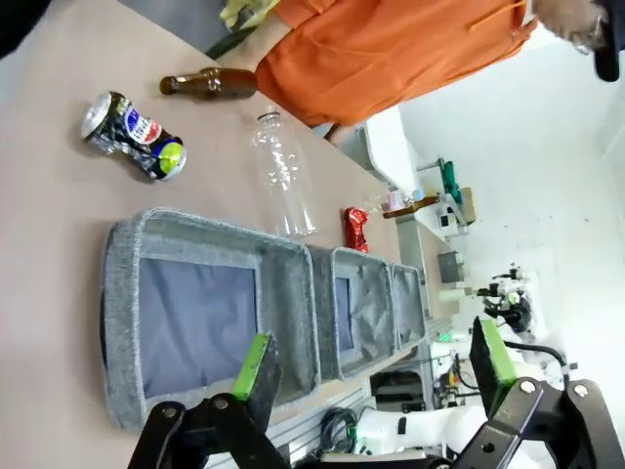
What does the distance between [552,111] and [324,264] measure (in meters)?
3.193

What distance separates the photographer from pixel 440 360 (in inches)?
75.27

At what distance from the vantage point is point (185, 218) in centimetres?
33.7

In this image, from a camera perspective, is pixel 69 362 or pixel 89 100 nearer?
pixel 69 362

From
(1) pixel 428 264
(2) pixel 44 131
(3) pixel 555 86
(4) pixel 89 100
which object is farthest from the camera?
(3) pixel 555 86

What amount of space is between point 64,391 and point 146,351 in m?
0.107

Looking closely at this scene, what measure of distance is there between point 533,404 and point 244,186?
53.3 cm

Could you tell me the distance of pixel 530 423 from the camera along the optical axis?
8.0cm

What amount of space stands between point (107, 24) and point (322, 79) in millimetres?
479

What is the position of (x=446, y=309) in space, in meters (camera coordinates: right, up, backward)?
(0.939, -0.486, -2.335)

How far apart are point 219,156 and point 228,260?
0.537 feet

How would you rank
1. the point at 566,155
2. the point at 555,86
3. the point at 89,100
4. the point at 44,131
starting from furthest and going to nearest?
the point at 566,155, the point at 555,86, the point at 89,100, the point at 44,131

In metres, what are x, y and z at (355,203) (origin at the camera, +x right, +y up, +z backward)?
(0.118, 0.099, -0.962)

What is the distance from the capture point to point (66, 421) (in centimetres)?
24.7

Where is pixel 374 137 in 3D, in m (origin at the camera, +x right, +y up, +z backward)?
(0.235, 0.393, -1.302)

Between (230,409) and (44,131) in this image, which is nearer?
(230,409)

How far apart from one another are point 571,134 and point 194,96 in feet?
12.052

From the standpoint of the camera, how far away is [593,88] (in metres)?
2.208

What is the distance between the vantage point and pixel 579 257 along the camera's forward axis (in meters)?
2.654

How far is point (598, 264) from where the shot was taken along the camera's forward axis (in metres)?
2.539

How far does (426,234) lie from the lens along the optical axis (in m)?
2.204

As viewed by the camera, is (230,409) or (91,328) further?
(91,328)

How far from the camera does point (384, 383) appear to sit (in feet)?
7.962
